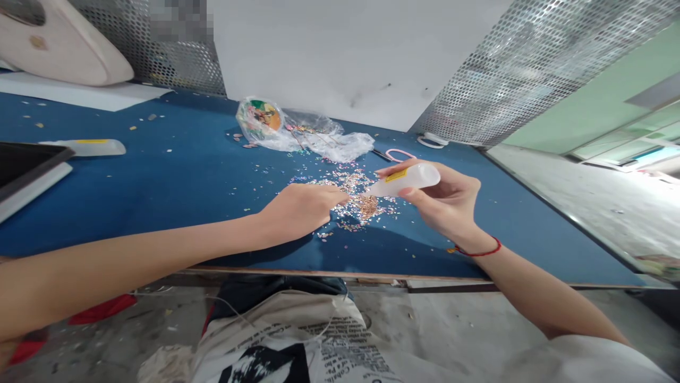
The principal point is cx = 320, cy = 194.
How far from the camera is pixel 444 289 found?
1.096 m

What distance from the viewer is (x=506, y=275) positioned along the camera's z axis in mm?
214

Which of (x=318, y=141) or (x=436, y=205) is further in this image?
(x=318, y=141)

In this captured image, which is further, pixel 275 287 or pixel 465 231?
pixel 275 287

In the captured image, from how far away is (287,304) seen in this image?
329 mm

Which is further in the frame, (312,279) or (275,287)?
(312,279)

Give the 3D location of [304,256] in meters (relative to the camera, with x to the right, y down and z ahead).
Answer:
(-0.020, 0.102, 0.208)

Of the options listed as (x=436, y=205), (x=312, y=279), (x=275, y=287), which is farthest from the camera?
(x=312, y=279)

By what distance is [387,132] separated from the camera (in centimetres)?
58.5

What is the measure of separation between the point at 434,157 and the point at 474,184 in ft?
1.375

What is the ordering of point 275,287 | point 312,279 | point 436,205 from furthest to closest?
point 312,279
point 275,287
point 436,205

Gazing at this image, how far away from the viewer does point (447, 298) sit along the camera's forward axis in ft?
3.495

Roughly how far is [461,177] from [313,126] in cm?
43.0

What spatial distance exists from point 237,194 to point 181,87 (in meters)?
0.564

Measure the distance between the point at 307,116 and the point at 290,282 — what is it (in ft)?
1.932

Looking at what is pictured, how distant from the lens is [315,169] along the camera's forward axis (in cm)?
34.1

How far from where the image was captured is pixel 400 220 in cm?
28.2

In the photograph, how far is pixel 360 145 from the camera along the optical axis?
387mm

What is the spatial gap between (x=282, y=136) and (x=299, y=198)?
295 mm

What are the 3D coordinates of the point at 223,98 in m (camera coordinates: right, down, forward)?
(-0.304, -0.391, 0.528)

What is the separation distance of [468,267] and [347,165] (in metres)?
0.301

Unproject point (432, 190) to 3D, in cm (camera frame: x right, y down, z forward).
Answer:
(13.0, -0.5, 19.6)

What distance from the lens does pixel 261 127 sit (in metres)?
0.354
